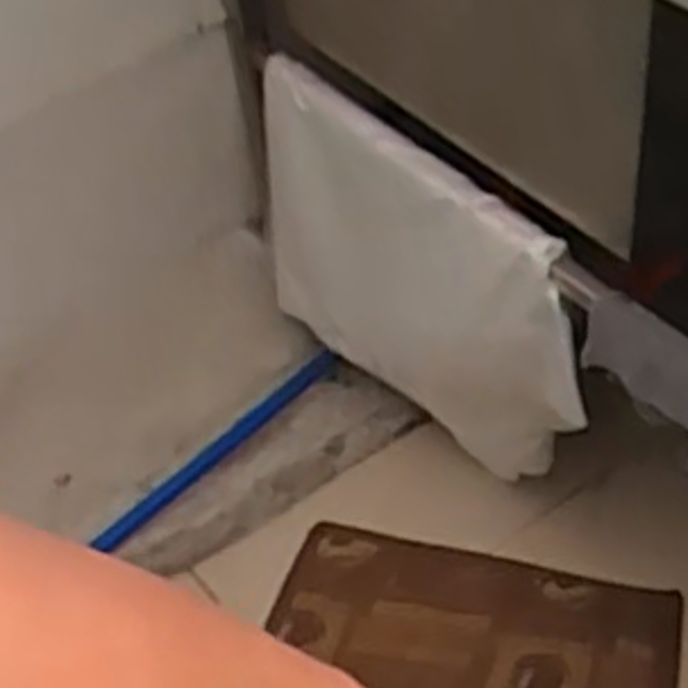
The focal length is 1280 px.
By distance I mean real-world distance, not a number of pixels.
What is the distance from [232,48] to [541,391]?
543mm

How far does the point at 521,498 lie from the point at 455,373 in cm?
22.5

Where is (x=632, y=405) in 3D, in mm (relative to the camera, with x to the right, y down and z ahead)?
(307, 65, 1347)

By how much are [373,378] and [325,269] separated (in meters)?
0.16

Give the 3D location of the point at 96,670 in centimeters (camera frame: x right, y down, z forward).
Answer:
(-5.8, 7.7, 30.5)

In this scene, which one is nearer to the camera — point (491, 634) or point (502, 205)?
point (502, 205)

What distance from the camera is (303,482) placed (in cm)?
169.5

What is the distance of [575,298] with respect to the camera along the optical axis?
1.29m

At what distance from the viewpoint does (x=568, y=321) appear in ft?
4.31

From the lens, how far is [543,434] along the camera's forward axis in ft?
5.00

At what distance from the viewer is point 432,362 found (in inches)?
62.39

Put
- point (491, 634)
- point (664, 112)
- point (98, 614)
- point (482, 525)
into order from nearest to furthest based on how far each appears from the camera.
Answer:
point (98, 614) < point (664, 112) < point (491, 634) < point (482, 525)

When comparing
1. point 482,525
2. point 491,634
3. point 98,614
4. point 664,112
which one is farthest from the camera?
point 482,525

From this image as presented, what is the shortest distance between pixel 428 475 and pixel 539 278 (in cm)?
49.7

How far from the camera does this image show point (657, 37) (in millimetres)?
1074

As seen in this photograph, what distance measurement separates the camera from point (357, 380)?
175.2 cm

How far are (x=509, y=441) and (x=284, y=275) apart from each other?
0.41m

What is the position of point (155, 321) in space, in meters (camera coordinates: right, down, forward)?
(-0.239, -0.028, 1.678)

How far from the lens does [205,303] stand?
5.636 feet

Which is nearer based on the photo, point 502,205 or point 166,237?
point 502,205

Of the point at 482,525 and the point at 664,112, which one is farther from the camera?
the point at 482,525

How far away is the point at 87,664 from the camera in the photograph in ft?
1.00

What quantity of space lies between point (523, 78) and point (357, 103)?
8.51 inches
